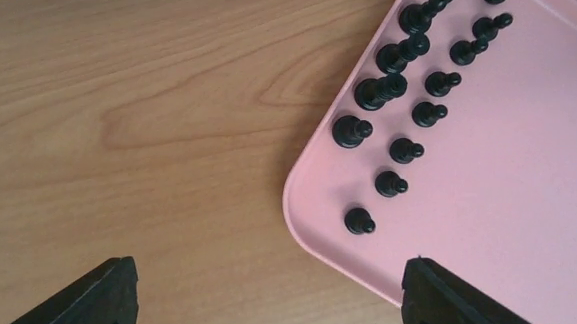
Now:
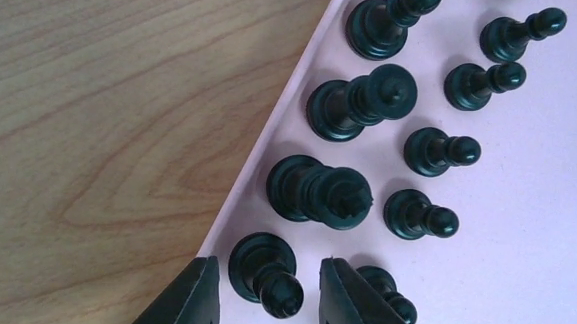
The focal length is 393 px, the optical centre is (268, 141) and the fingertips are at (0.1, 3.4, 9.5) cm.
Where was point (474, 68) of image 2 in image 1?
[465, 42]
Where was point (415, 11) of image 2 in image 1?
[433, 11]
